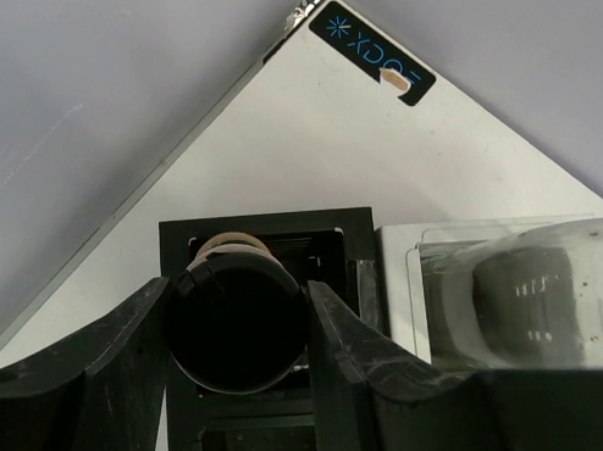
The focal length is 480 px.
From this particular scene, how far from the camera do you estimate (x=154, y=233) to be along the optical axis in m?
0.363

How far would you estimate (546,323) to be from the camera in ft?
0.495

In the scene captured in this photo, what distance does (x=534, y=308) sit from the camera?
0.156m

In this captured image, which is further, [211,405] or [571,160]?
[571,160]

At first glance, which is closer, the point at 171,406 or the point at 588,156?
the point at 171,406

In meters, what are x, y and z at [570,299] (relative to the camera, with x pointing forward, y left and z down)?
(0.144, -0.077, 0.021)

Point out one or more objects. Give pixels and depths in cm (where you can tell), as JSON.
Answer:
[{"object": "clear bottle", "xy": [535, 294]}, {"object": "dark-capped jar", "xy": [238, 337], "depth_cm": 13.4}]

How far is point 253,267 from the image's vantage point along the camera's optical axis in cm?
13.3

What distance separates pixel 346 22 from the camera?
1.333 ft

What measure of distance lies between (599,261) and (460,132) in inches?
10.67

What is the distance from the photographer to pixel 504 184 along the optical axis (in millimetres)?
389

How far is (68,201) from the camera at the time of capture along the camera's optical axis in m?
0.335

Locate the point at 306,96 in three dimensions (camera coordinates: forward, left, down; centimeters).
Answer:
(39.2, -0.4, -10.4)

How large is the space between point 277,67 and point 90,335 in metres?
0.338

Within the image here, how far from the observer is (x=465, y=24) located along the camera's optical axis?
0.350m

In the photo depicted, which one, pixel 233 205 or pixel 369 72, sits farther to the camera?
pixel 369 72

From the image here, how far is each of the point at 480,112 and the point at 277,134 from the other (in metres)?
0.164

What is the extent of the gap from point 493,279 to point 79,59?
0.747ft
